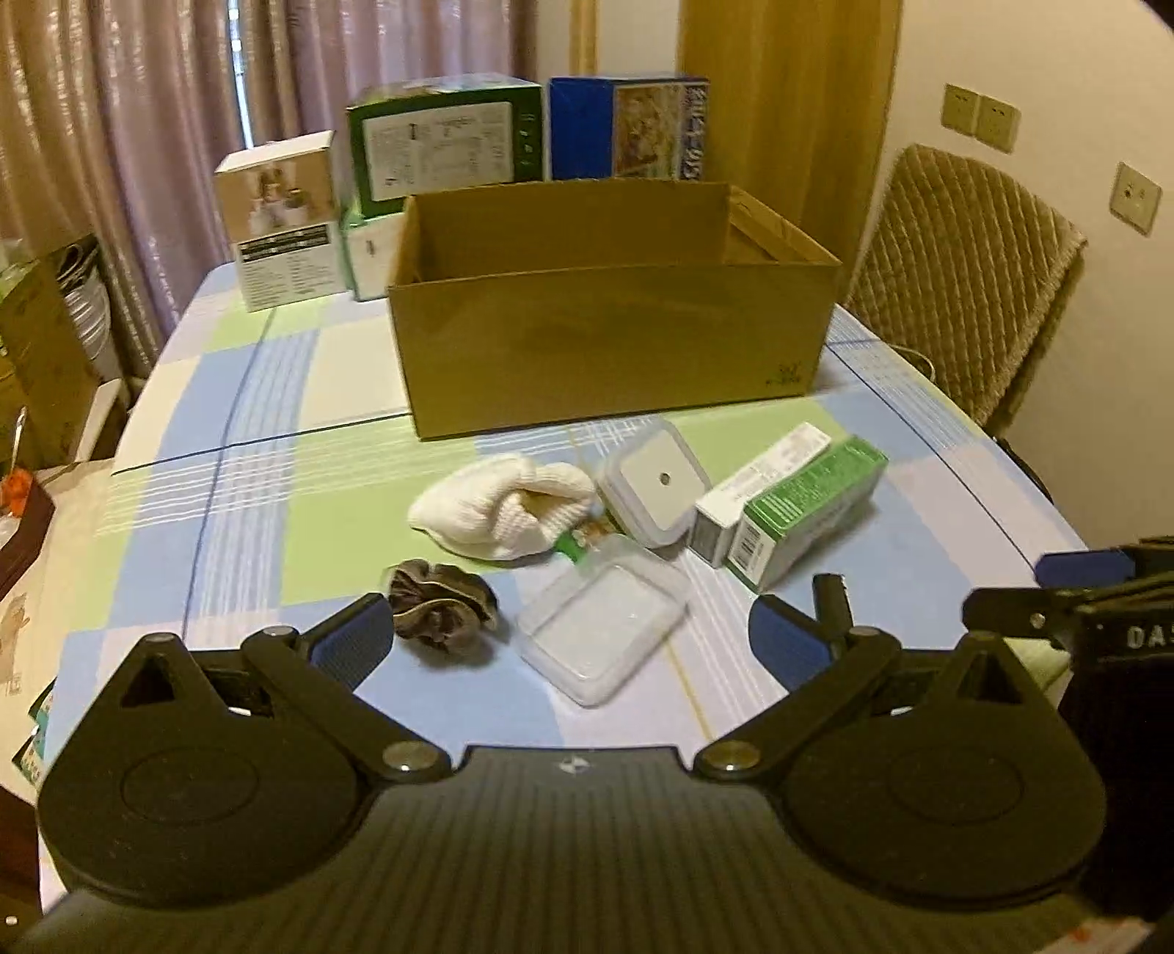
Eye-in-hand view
The cardboard box at (540,303) and the white knit cloth at (507,505) sit about 13 cm from each other.
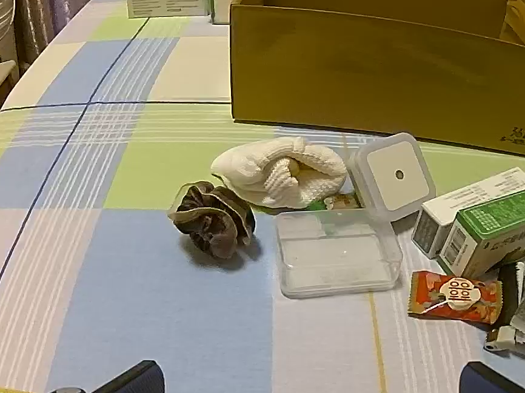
The red candy packet at (441,295) and the cardboard box at (377,47) sit about 22 cm from each other.
